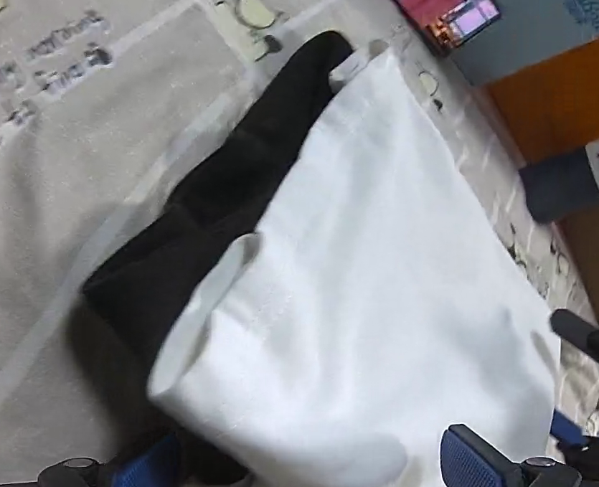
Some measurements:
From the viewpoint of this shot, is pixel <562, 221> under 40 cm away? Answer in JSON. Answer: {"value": false}
